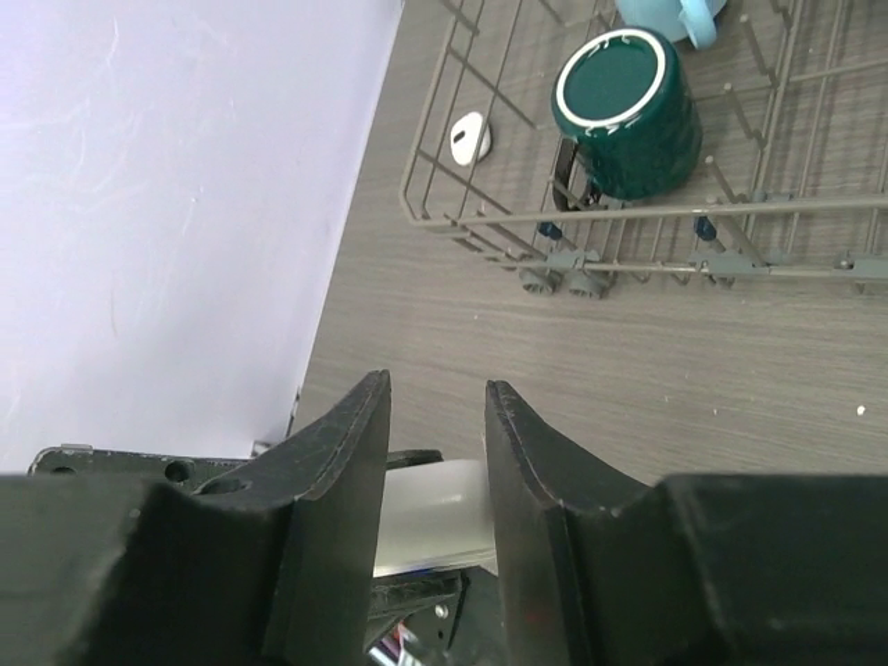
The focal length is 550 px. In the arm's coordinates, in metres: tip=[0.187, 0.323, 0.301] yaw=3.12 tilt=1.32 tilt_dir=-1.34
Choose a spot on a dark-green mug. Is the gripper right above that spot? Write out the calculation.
Dark-green mug: pixel (620, 96)
Spot straight below the gripper: (750, 472)
Error right in the image ≈ -0.003 m
Error up in the image ≈ 0.219 m
Image right, in the arm's axes = (cos(yaw), sin(yaw)) = (cos(3.12), sin(3.12)) = (-1.000, 0.022)
Image up, in the arm's axes = (-sin(yaw), cos(yaw)) = (-0.022, -1.000)
Move = error right × image right + error up × image up = -0.003 × (-1.000, 0.022) + 0.219 × (-0.022, -1.000) = (-0.002, -0.219) m
New position = tip + move = (0.187, 0.323) + (-0.002, -0.219) = (0.185, 0.104) m
Distance to move = √((-0.002)² + (-0.219)²) = 0.219 m
Lined up (within 0.02 m)? 0.219 ≥ 0.02, so no
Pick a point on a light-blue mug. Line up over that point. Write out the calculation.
Light-blue mug: pixel (691, 20)
Spot straight below the gripper: (750, 472)
Error right in the image ≈ 0.035 m (measured in the arm's xy plane; from this camera angle, the point appears left of the landing spot)
Error up in the image ≈ 0.289 m
Image right, in the arm's axes = (cos(yaw), sin(yaw)) = (cos(3.12), sin(3.12)) = (-1.000, 0.022)
Image up, in the arm's axes = (-sin(yaw), cos(yaw)) = (-0.022, -1.000)
Move = error right × image right + error up × image up = 0.035 × (-1.000, 0.022) + 0.289 × (-0.022, -1.000) = (-0.041, -0.288) m
New position = tip + move = (0.187, 0.323) + (-0.041, -0.288) = (0.146, 0.035) m
Distance to move = √((-0.041)² + (-0.288)²) = 0.291 m
Lined up before the move (within 0.02 m)? 0.291 ≥ 0.02, so no
